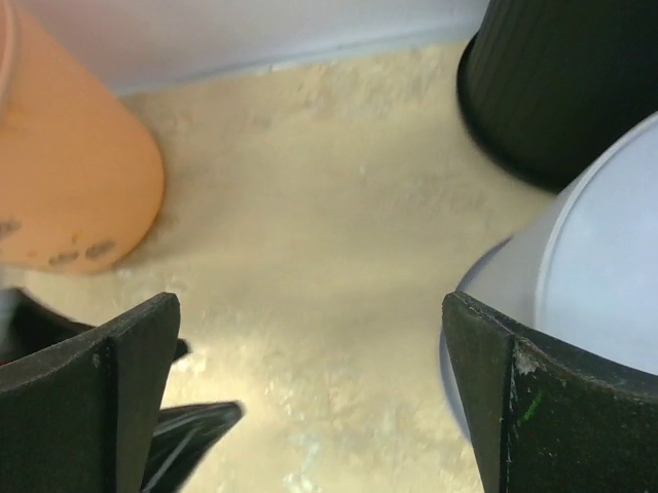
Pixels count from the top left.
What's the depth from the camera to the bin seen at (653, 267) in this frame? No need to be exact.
16 centimetres

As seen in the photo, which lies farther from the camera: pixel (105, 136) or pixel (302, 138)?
pixel (302, 138)

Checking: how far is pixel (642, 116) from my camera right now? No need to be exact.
32 centimetres

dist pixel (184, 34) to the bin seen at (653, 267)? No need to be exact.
51 centimetres

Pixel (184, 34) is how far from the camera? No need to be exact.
51 centimetres

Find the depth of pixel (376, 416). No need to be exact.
41 centimetres

